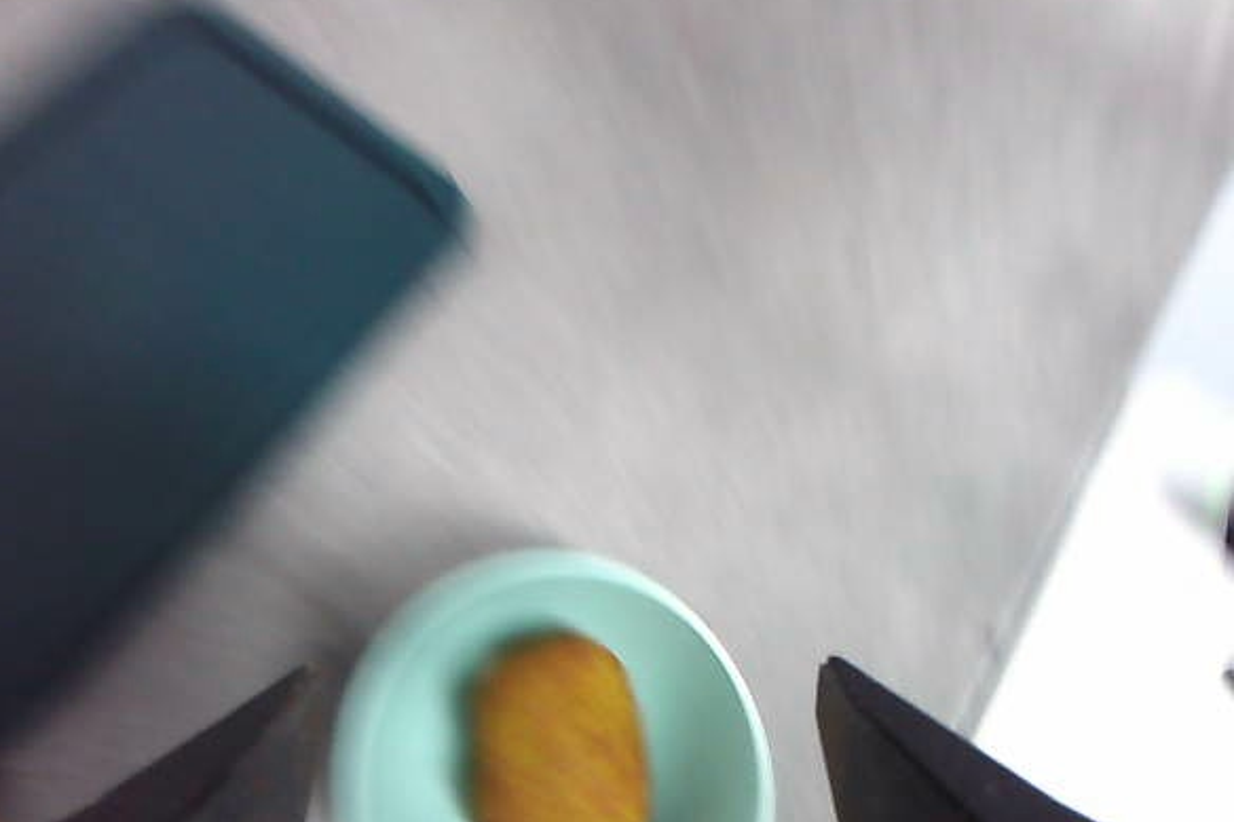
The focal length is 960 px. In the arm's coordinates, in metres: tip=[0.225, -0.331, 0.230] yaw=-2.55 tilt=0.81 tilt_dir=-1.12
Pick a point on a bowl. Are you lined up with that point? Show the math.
Bowl: pixel (387, 776)
Going straight down, the gripper lands at: (492, 817)
Gap right in the picture ≈ -0.031 m
Gap up in the picture ≈ 0.013 m
Picture right, in the arm's axes = (cos(yaw), sin(yaw)) = (cos(-2.55), sin(-2.55)) = (-0.830, -0.558)
Picture up, in the arm's axes = (-sin(yaw), cos(yaw)) = (0.558, -0.830)
Move = gap right × picture right + gap up × picture up = -0.031 × (-0.830, -0.558) + 0.013 × (0.558, -0.830) = (0.033, 0.007) m
New position = tip + move = (0.225, -0.331) + (0.033, 0.007) = (0.258, -0.324) m
Length of the move = √(0.033² + 0.007²) = 0.034 m
Lined up (within 0.02 m)? 0.034 ≥ 0.02, so no
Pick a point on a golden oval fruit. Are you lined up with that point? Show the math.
Golden oval fruit: pixel (558, 755)
Going straight down, the gripper lands at: (492, 817)
Gap right in the picture ≈ 0.019 m
Gap up in the picture ≈ 0.016 m
Picture right, in the arm's axes = (cos(yaw), sin(yaw)) = (cos(-2.55), sin(-2.55)) = (-0.830, -0.558)
Picture up, in the arm's axes = (-sin(yaw), cos(yaw)) = (0.558, -0.830)
Move = gap right × picture right + gap up × picture up = 0.019 × (-0.830, -0.558) + 0.016 × (0.558, -0.830) = (-0.007, -0.024) m
New position = tip + move = (0.225, -0.331) + (-0.007, -0.024) = (0.218, -0.355) m
Length of the move = √((-0.007)² + (-0.024)²) = 0.025 m
Lined up (within 0.02 m)? 0.025 ≥ 0.02, so no
